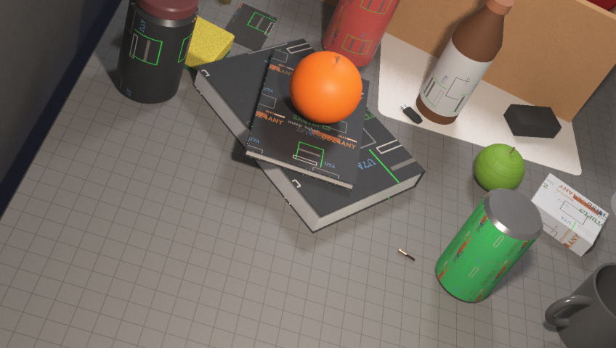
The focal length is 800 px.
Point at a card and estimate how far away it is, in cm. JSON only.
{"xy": [250, 27], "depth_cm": 106.1}
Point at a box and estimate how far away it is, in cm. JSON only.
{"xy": [532, 121], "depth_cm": 107.8}
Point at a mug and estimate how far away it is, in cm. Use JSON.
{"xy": [588, 312], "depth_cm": 83.3}
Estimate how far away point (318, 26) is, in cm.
111.1
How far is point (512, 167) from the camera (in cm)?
95.6
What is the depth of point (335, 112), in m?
0.875
